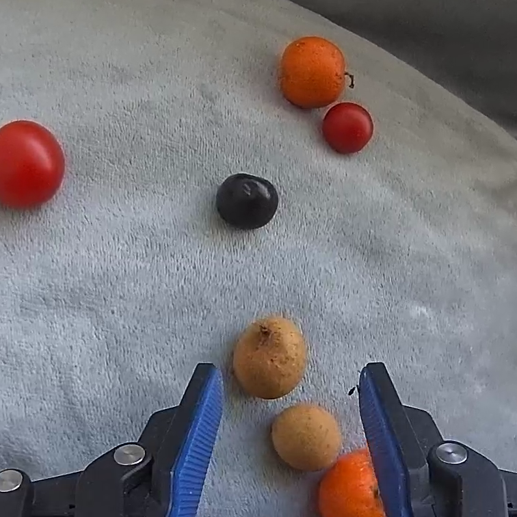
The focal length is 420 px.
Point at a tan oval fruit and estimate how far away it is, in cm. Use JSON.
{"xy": [306, 439], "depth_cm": 13.8}
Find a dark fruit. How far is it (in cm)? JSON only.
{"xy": [245, 198], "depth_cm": 15.7}
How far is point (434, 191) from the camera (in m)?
0.223
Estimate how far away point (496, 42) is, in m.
0.247
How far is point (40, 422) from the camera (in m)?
0.115
